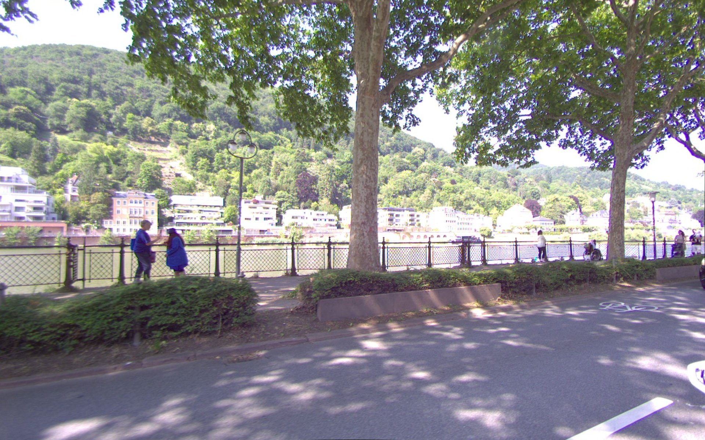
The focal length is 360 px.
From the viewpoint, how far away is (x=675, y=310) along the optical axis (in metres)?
7.02

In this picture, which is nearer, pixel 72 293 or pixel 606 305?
pixel 606 305

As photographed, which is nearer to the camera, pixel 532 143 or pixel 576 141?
pixel 532 143

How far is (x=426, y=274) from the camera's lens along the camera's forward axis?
7288mm

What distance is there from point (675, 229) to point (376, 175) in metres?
21.2

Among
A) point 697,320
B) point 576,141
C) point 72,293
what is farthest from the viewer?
point 576,141

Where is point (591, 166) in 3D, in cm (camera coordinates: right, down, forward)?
(1651, -378, 2527)

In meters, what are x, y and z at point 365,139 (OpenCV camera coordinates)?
(0.25, -2.05, 9.21)

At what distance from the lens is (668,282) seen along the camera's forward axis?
11.1 meters

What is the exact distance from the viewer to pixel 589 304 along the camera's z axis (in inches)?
304

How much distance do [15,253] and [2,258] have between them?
0.24 metres

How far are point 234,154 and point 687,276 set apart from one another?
50.5 ft

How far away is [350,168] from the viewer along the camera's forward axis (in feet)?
30.3

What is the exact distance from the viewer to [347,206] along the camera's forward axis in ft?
29.4

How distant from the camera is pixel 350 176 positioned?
918 cm

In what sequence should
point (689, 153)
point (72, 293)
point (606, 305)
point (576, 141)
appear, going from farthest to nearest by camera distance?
point (576, 141) → point (689, 153) → point (72, 293) → point (606, 305)

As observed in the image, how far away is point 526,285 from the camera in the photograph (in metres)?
8.89

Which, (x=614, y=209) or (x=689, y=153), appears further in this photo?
(x=689, y=153)

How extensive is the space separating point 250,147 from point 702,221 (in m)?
24.8

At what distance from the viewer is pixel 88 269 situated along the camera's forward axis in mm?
9747

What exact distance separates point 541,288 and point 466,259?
22.4 feet

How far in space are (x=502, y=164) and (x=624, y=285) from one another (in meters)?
14.1

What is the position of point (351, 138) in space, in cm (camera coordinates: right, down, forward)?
(-10, -208, 932)
